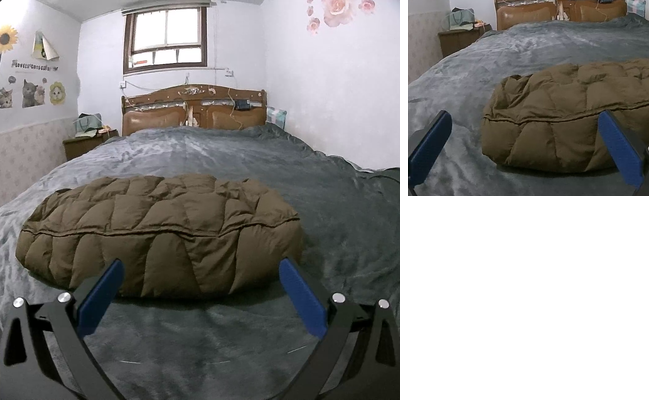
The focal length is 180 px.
Is the surface at x=608, y=124 less than 0.2 meters away from where the picture was taken? yes
Distance from the bedside cabinet near x=460, y=38 to the wooden headboard near x=561, y=2 in metres? No need to be exact. 1.4 meters
Is the bed near x=524, y=51 less than 0.8 meters away from where the picture was taken? no
If I drew a straight line from the bed near x=524, y=51 to the surface at x=627, y=23, how long would it be in metres? No need to be exact. 1.4 meters
So how far away from us is the wooden headboard near x=561, y=2 in this picture in metres? No need to be exact. 2.0 meters
